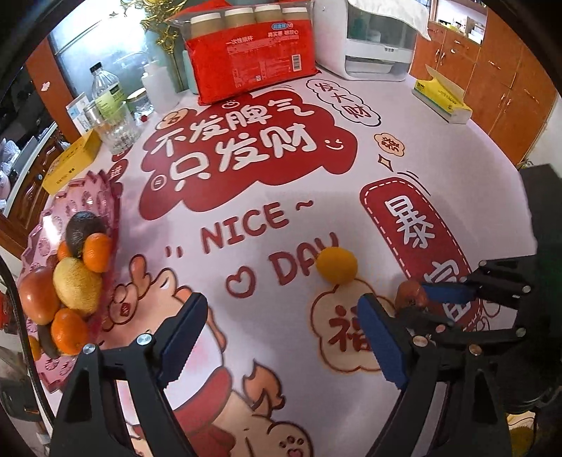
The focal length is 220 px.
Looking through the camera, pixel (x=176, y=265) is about 0.204m away.
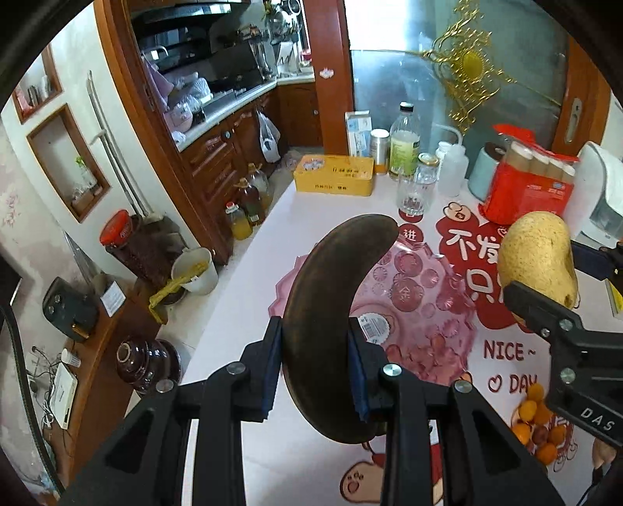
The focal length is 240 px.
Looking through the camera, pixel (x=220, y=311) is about 0.392m away.
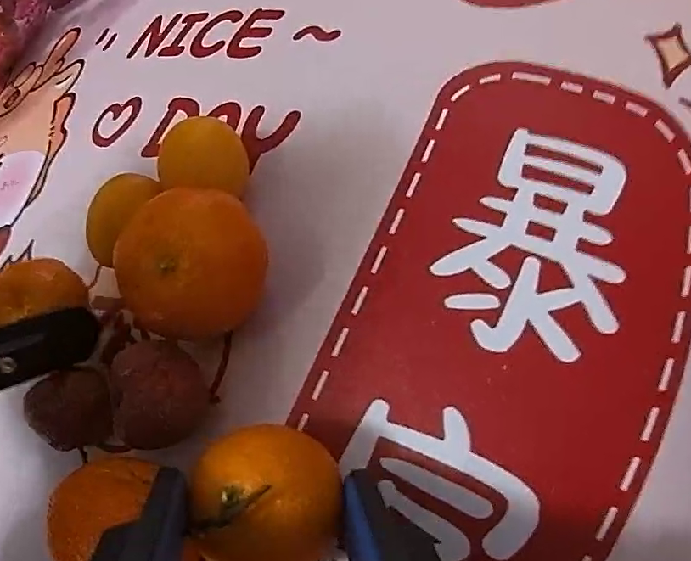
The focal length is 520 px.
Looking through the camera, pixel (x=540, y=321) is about 0.131m away.
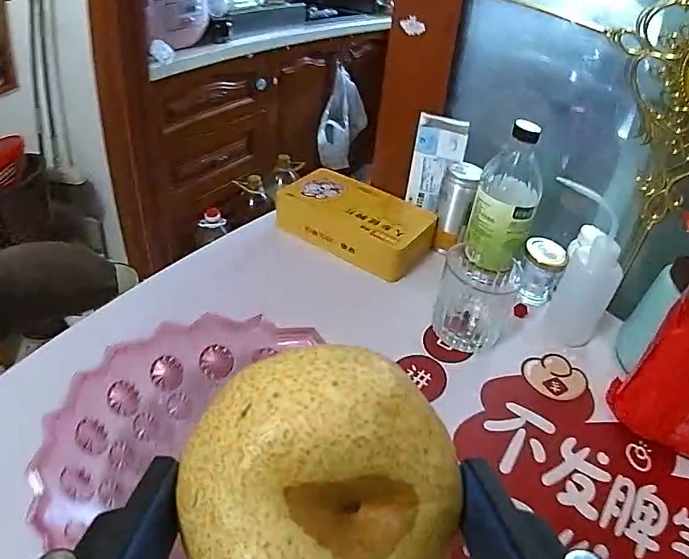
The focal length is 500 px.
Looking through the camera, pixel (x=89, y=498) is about 0.294m away.
